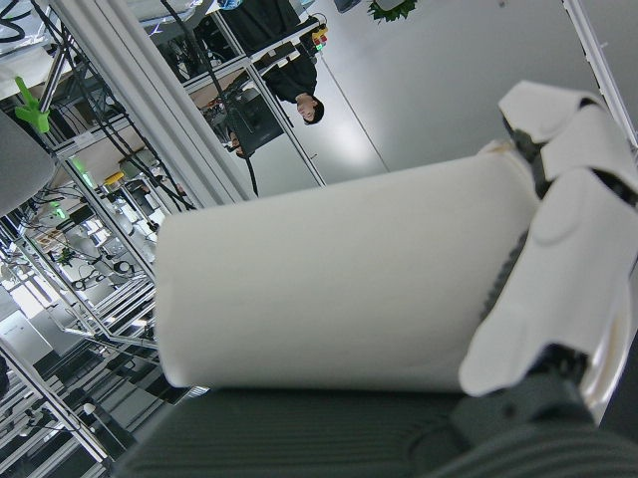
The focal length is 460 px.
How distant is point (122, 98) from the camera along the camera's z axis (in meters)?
0.49

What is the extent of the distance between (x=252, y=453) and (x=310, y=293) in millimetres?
40

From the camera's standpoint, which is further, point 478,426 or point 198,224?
point 198,224

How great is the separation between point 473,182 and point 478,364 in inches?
1.67

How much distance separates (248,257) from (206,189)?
1.352 ft

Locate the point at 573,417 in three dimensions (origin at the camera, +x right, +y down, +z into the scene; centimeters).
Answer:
(4.5, 3.2, 8.3)

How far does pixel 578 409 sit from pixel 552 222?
0.118 feet

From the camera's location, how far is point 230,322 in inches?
4.89

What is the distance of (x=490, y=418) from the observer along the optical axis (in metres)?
0.09

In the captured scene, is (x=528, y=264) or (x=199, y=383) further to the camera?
(x=199, y=383)

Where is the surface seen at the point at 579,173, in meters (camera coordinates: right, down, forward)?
(0.053, -0.014, 0.094)

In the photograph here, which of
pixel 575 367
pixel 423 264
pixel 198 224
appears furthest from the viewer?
pixel 198 224

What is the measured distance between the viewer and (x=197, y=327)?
0.415 ft

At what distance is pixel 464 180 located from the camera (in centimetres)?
11.0

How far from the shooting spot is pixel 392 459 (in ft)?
0.34

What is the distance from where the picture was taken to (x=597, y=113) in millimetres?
100

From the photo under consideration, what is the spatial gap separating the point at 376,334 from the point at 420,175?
4.1cm

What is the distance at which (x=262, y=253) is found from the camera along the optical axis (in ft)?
0.40

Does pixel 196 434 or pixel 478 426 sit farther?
pixel 196 434

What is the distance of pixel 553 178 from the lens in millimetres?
98

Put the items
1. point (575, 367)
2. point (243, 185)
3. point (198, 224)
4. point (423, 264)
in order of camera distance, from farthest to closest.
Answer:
point (243, 185), point (198, 224), point (423, 264), point (575, 367)

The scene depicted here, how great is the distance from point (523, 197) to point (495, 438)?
0.178 feet

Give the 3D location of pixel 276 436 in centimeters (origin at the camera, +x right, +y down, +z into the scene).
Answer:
(-1.0, 4.5, 10.7)
